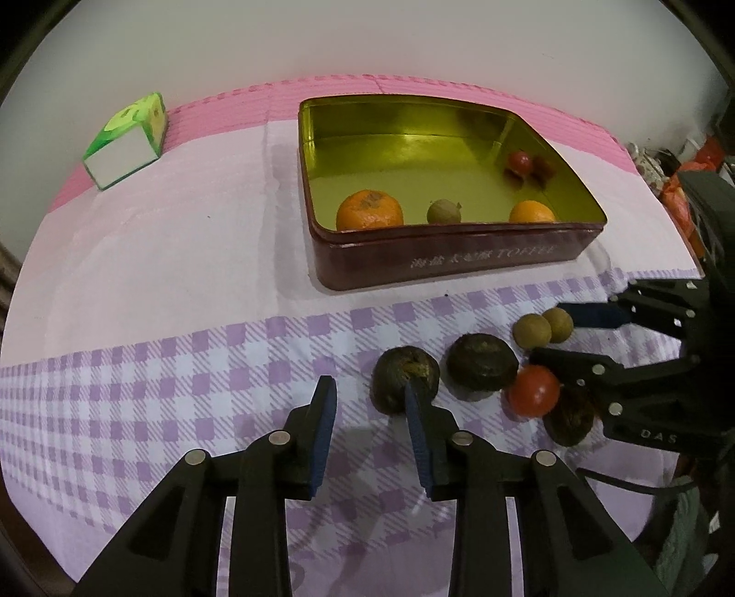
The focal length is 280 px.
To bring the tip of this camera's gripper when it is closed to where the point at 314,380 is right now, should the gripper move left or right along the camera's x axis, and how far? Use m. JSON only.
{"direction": "left", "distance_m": 0.029}

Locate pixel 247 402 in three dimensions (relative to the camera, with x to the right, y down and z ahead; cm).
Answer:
(-6.6, 4.9, 13.7)

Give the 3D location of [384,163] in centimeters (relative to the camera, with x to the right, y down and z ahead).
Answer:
(1.4, -13.1, 22.7)

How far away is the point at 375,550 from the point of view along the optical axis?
10.8 centimetres

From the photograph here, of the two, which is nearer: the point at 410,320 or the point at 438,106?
the point at 410,320

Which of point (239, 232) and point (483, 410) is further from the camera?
point (239, 232)

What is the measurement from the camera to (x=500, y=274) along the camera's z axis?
0.186m

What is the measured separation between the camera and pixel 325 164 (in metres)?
0.222

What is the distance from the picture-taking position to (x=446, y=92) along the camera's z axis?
33.0 cm

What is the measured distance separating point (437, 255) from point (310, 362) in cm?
9.3

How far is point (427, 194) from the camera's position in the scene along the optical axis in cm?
21.4

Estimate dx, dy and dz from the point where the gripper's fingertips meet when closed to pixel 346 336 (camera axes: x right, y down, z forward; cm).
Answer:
(-1.3, -2.1, 2.8)

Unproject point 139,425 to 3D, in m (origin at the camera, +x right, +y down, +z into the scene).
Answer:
(-0.143, 0.071, 0.121)

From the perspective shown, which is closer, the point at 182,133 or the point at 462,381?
the point at 462,381

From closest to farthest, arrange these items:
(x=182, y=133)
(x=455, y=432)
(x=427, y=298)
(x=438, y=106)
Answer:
(x=455, y=432), (x=427, y=298), (x=438, y=106), (x=182, y=133)

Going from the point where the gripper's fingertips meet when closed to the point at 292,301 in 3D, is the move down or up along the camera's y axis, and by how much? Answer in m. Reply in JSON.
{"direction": "up", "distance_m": 0.041}

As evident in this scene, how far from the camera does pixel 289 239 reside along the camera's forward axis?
18.4 centimetres

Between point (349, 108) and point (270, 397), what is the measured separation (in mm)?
247

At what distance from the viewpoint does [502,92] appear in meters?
0.365

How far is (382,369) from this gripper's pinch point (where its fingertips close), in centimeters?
1.0

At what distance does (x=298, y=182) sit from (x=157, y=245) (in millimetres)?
128

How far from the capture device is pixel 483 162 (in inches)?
9.69

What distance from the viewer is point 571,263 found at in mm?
201

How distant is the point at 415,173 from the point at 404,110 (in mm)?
76

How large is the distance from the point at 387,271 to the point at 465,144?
0.208 m

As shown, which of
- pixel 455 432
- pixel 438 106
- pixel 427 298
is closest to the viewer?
pixel 455 432

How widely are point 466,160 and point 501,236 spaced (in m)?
0.145
